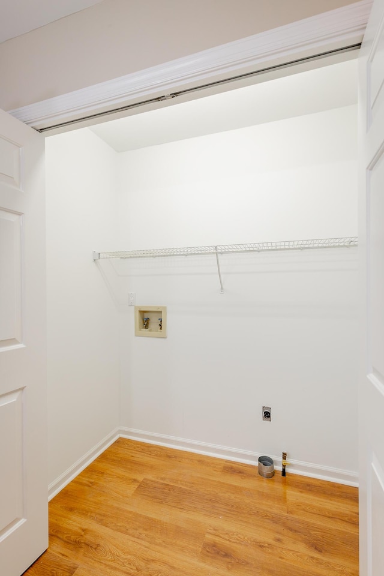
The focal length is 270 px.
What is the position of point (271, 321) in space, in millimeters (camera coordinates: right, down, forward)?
(591, 248, 1986)

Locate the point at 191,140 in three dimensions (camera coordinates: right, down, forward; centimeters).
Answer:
(-1, -122, 220)

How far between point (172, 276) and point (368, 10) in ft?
5.75

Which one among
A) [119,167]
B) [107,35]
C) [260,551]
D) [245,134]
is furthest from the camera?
[119,167]

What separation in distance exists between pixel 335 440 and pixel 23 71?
2802 mm

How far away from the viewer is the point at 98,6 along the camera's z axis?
1144 mm

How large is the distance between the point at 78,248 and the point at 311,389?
1.96 meters

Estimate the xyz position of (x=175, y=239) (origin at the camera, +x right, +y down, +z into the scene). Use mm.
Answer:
(-138, -410, 2240)

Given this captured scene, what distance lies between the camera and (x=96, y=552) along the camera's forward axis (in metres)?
1.34

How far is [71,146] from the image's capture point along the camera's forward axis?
191 centimetres

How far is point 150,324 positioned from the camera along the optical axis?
2365 millimetres

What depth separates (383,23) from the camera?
0.63 m

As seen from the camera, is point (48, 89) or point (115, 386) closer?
point (48, 89)

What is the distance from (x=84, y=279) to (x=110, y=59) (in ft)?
4.43

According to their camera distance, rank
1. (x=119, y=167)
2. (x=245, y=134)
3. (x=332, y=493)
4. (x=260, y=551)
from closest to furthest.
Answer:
(x=260, y=551), (x=332, y=493), (x=245, y=134), (x=119, y=167)

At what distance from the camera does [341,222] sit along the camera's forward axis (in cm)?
185

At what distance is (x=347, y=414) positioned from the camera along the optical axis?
6.00ft

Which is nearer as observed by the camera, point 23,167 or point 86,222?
point 23,167

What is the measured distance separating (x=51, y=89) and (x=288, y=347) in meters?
2.03

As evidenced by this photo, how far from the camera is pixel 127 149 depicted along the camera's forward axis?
2.38 m

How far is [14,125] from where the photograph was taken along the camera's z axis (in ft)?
3.85

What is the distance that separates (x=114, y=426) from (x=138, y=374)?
0.51 meters

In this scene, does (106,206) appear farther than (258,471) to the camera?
Yes
